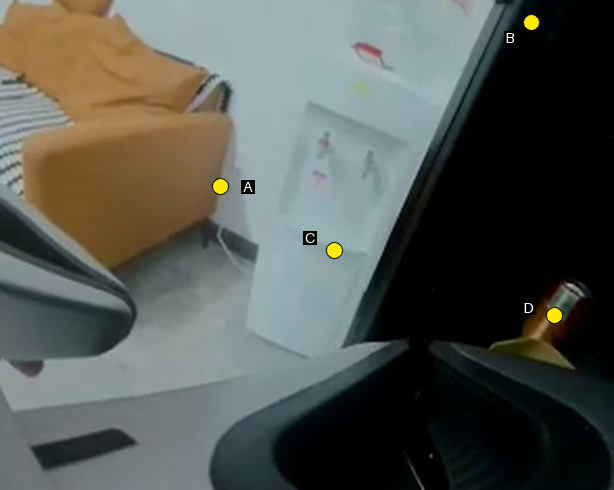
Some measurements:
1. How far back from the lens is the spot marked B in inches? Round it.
6 inches or so.
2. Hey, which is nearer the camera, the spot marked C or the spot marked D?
I'd say the spot marked D.
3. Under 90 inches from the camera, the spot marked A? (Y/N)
Y
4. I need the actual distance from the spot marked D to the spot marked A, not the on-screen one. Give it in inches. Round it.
Approximately 45 inches.
